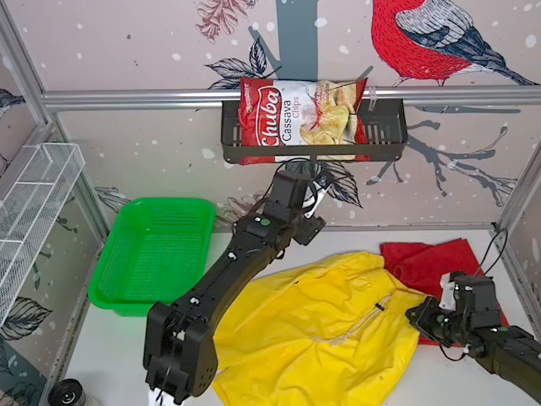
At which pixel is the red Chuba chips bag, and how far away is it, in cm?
(282, 121), 89.2 cm
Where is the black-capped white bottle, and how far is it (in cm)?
(67, 395), 79.2 cm
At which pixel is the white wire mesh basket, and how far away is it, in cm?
(48, 171), 92.9 cm
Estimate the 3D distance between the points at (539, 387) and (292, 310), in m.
0.581
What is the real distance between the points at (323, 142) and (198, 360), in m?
0.549
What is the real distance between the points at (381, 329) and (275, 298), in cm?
25.9
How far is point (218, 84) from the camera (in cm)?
95.8
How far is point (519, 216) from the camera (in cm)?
120.2
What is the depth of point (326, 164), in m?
1.125
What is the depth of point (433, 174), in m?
1.143
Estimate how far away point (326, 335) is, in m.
0.986
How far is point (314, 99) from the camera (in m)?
0.868
